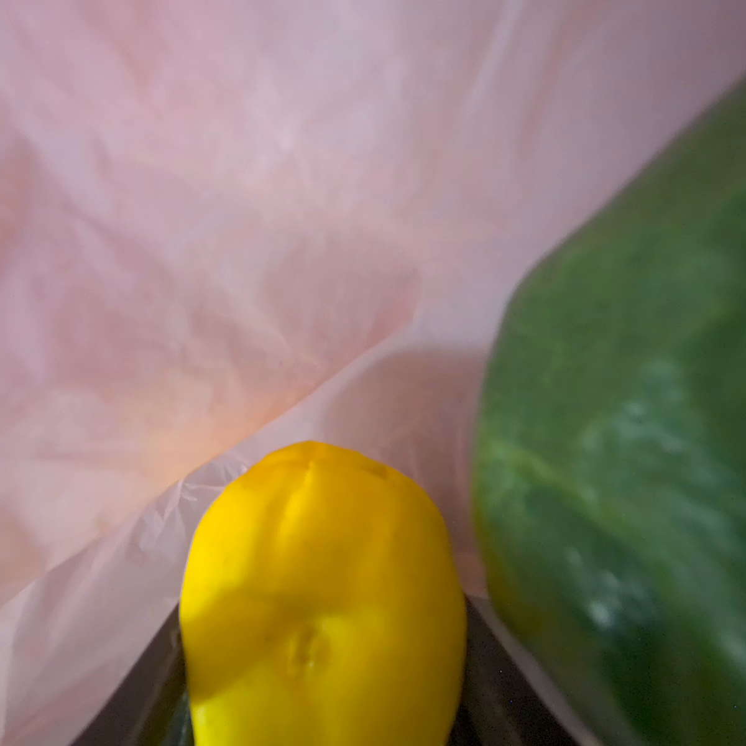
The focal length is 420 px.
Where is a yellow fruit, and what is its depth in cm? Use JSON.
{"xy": [321, 615], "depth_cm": 7.0}
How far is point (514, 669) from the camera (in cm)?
7.1
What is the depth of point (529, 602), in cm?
9.9
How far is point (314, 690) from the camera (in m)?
0.066
